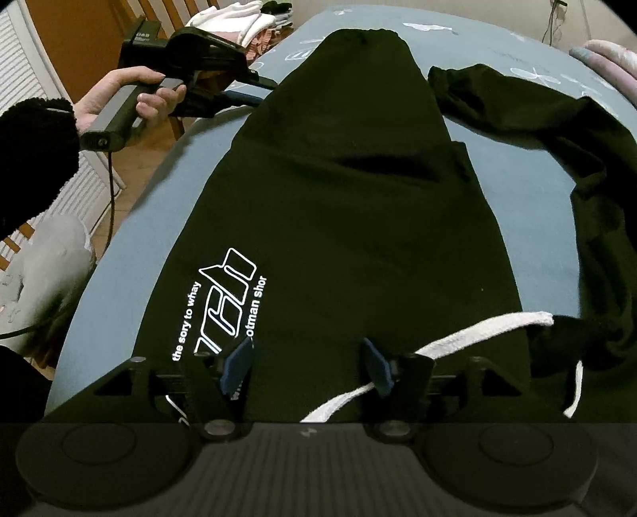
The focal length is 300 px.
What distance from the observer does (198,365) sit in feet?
0.272

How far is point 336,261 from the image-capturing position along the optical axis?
0.179 metres

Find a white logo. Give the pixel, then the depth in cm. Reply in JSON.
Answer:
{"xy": [226, 294], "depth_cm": 17.5}

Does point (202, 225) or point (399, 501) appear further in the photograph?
point (202, 225)

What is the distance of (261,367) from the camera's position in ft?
0.464

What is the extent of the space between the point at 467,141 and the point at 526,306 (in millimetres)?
169

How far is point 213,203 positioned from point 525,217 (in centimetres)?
24.3

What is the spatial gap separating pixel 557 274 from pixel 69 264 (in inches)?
26.38

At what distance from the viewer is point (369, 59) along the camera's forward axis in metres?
0.328

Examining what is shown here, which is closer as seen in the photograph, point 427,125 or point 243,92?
point 427,125

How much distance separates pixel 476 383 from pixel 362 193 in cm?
16.0

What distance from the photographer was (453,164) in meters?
0.203

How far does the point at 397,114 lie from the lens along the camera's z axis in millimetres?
250

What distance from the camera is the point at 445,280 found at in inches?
6.37

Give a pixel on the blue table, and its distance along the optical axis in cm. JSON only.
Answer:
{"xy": [529, 222], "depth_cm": 18.0}

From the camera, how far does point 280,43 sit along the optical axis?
47.4cm

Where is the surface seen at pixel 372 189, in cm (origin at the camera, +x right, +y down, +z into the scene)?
(4.4, -6.0, 20.3)

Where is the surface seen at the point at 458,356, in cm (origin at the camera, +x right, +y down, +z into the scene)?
(6.9, 3.9, 12.2)

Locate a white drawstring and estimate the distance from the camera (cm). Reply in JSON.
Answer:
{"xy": [477, 330], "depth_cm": 12.5}
